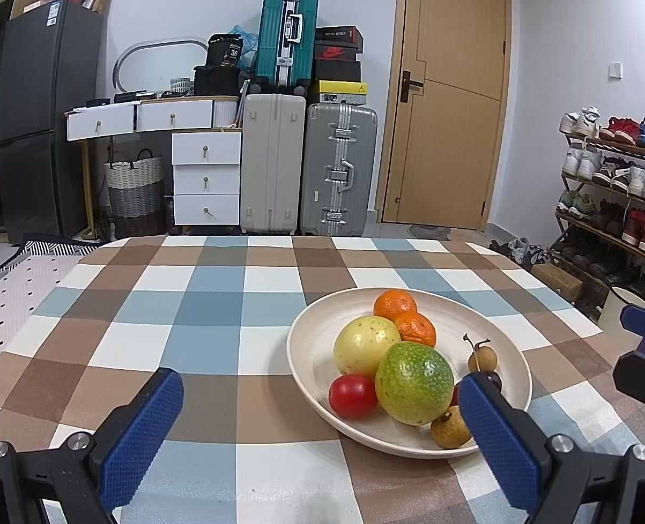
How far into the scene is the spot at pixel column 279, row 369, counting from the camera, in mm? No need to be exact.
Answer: Approximately 247mm.
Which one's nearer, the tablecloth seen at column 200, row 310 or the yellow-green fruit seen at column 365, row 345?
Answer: The yellow-green fruit.
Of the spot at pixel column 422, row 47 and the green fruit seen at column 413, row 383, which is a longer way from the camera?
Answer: The spot at pixel column 422, row 47.
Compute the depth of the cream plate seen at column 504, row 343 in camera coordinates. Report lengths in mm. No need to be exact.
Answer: Approximately 259mm.
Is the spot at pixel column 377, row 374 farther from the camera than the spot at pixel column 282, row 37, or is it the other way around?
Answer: The spot at pixel column 282, row 37.
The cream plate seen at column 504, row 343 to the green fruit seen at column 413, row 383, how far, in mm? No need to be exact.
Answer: Approximately 144mm.
